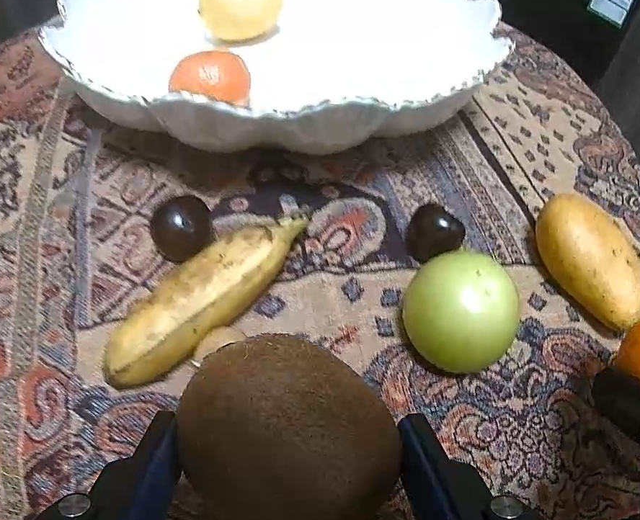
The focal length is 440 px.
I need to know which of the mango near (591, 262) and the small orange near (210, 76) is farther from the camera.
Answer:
Probably the small orange.
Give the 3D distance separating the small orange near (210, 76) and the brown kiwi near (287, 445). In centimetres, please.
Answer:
Somewhere around 19.2 centimetres.
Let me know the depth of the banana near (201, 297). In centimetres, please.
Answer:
16.1 centimetres or so.
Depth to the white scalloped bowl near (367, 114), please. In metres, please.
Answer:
Maybe 0.174 metres.
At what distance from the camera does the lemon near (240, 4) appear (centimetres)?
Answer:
26.1 centimetres or so.
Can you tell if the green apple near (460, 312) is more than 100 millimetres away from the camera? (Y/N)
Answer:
Y
